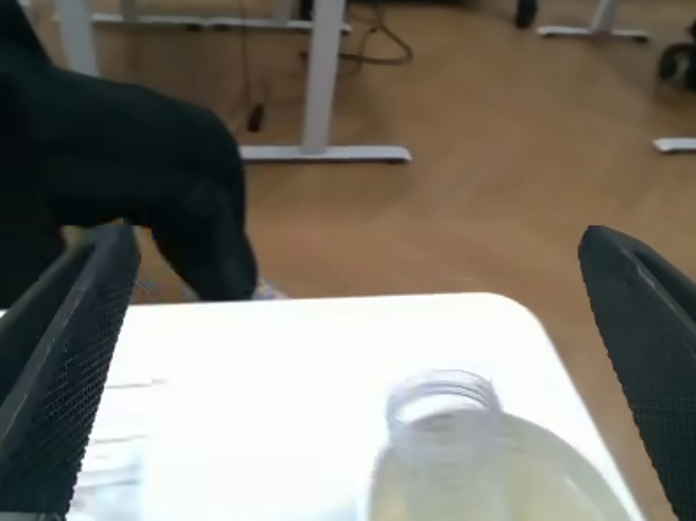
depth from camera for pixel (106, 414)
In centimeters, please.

24.8cm

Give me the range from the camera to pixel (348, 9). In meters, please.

2.538m

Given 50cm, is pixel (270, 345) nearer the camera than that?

Yes

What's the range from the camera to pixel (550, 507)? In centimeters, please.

16.6cm

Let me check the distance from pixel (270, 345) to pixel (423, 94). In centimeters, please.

188.5cm

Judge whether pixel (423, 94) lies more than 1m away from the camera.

Yes

